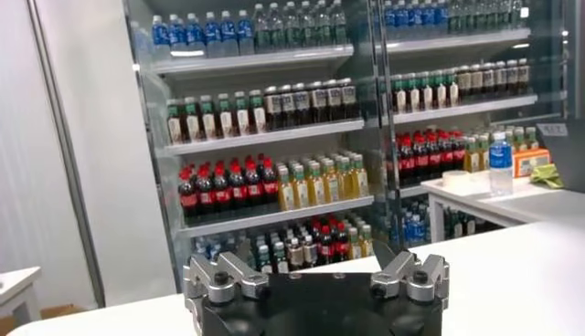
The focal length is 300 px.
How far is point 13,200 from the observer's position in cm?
169.6

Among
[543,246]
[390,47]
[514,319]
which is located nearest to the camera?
[514,319]

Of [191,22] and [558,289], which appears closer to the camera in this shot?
[558,289]

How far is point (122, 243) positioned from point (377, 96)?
1.687 m

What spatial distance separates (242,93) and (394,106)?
0.723 meters

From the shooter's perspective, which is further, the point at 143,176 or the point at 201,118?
the point at 143,176

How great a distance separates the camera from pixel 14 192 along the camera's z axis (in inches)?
66.59

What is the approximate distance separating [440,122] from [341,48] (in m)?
0.765

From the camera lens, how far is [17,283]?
80.9 centimetres

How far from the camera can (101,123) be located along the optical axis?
1.726 metres

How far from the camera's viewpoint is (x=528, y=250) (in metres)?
0.613

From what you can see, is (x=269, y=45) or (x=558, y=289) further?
(x=269, y=45)

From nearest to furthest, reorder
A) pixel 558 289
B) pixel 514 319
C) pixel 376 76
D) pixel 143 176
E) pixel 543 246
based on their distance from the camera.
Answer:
1. pixel 514 319
2. pixel 558 289
3. pixel 543 246
4. pixel 376 76
5. pixel 143 176

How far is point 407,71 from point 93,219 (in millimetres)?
2008

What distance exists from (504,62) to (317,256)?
1.390 meters

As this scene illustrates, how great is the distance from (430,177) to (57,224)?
210.7 cm

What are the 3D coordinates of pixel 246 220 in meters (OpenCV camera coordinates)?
(-0.201, 0.206, 1.307)

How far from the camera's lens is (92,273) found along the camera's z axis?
181.9cm

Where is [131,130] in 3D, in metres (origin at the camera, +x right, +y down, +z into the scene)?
(-0.947, -0.250, 1.757)

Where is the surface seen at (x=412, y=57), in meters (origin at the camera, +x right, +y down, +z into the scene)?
(0.630, -0.608, 1.575)

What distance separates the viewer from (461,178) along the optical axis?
3.845 feet

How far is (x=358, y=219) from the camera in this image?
1.556 meters

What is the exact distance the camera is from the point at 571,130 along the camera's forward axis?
2.717 feet
